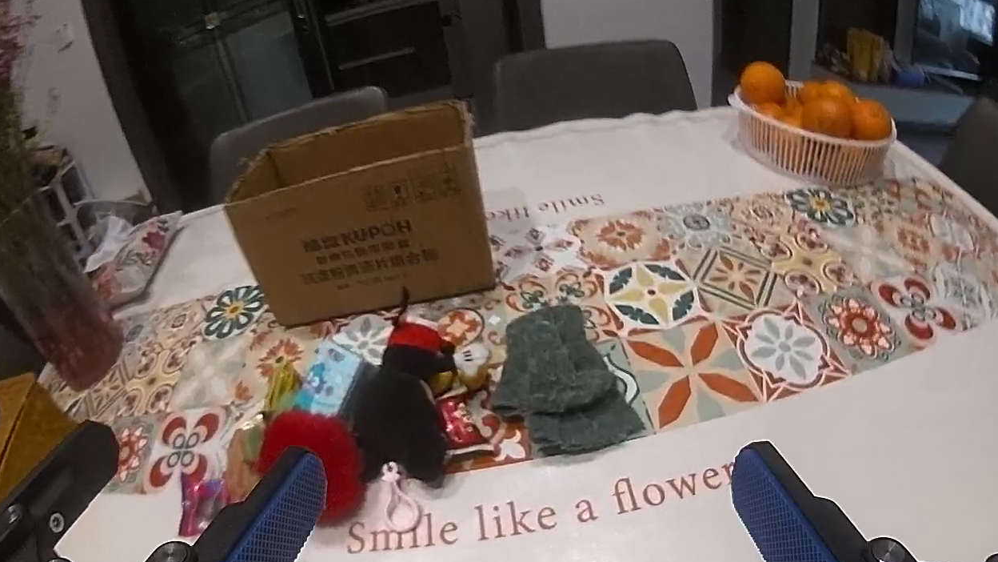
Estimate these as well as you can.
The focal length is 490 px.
If both were moved onto an empty tray, which would take up more of its surface, the cardboard box at (344, 218) or the green knit cloth at (557, 383)?
A: the cardboard box
B: the green knit cloth
=> A: the cardboard box
Would it be wrong to say the red pompom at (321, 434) is in the right half of the picture?
A: no
B: yes
=> B: yes
Does dragging the cardboard box at (344, 218) rightward take it away from the middle of the image?
A: yes
B: no
=> B: no
Would the green knit cloth at (557, 383) take up less room on the table than the cardboard box at (344, 218)?
A: yes
B: no
=> A: yes
If one arm comes in from the left edge of the photo and another from the right, which arm is nearer to the red pompom, right or left?
A: left
B: right
=> A: left
